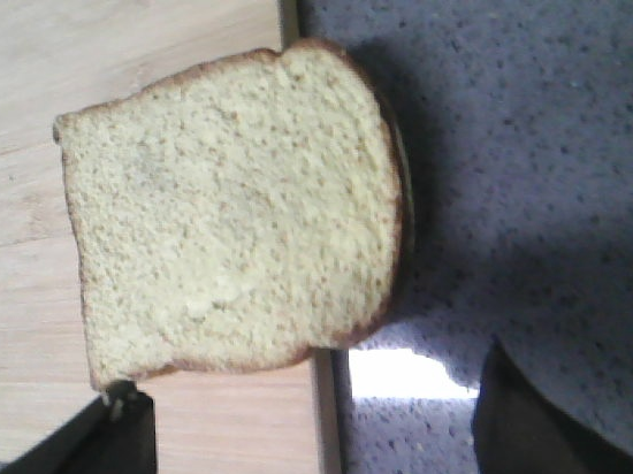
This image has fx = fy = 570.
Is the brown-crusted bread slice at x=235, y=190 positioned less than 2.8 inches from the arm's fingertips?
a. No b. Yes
a
